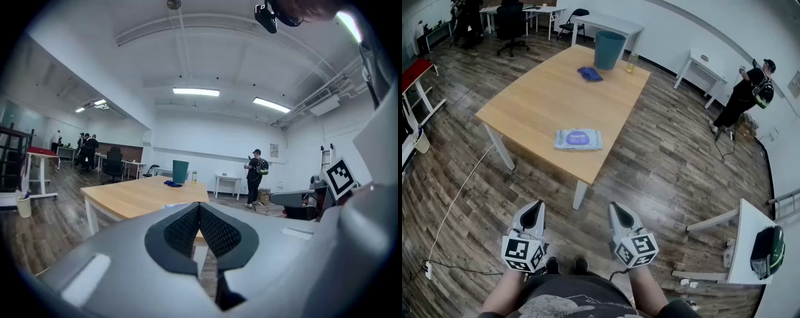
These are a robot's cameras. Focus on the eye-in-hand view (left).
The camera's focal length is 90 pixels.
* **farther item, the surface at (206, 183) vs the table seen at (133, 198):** the surface at (206, 183)
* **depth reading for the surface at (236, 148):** 3.38 metres
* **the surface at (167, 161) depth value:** 3.49 metres
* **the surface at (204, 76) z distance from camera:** 2.16 metres
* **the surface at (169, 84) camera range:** 2.37 metres
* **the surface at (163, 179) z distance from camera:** 1.25 metres
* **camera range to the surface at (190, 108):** 3.39 metres
